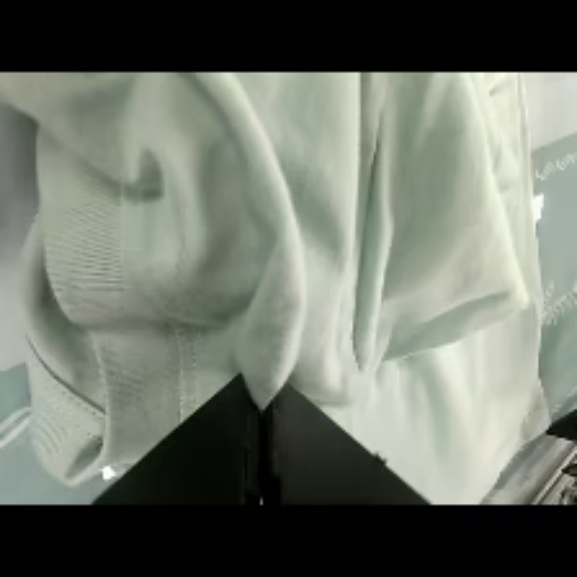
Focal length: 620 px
<question>Let me know the depth of the point at 16,256.</question>
<answer>171 millimeters</answer>
<question>Could you estimate how far the point at 573,449 is from the camera?</question>
<answer>578 millimeters</answer>
<question>From the camera, how far is the point at 34,477?</question>
<answer>193 millimeters</answer>
<question>What distance is there between the point at 573,449 and the point at 34,477?</question>
<answer>532 millimeters</answer>
